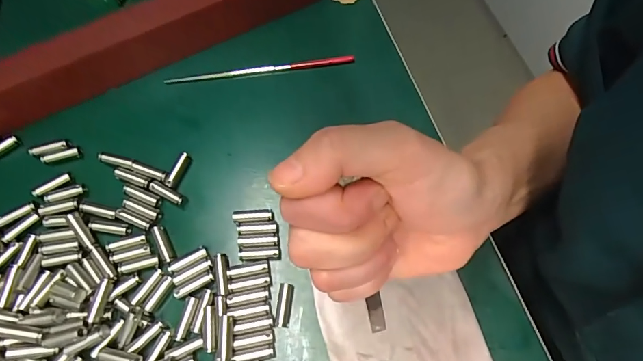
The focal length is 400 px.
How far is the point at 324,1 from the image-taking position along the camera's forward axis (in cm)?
31.3

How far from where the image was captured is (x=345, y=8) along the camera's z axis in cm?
31.0

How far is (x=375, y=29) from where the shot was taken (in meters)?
0.30

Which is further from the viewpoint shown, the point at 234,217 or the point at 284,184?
the point at 234,217

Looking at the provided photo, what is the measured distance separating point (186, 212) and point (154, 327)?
7.1 centimetres

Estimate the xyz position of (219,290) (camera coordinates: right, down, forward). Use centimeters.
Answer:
(-6.0, 6.5, 23.7)

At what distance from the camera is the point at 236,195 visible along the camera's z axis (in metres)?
0.26

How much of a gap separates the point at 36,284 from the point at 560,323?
29.1cm

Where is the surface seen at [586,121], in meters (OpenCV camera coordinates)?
(0.127, -0.028, 0.192)

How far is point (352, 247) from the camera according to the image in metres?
0.15

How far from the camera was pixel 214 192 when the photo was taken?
26.5 centimetres

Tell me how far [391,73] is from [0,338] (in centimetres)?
29.2

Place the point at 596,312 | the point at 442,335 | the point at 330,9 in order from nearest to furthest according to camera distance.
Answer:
the point at 596,312 → the point at 442,335 → the point at 330,9

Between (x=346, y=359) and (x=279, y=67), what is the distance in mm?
200

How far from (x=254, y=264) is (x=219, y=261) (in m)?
0.02

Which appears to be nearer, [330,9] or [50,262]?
[50,262]

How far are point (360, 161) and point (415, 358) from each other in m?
0.14

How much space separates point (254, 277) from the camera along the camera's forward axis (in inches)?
9.45

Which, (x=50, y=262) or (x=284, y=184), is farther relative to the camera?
(x=50, y=262)

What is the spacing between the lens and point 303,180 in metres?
0.14

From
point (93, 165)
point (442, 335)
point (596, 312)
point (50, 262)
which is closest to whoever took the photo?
point (596, 312)

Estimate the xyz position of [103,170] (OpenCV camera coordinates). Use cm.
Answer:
(-14.7, -0.7, 27.0)

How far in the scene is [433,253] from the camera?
178 mm
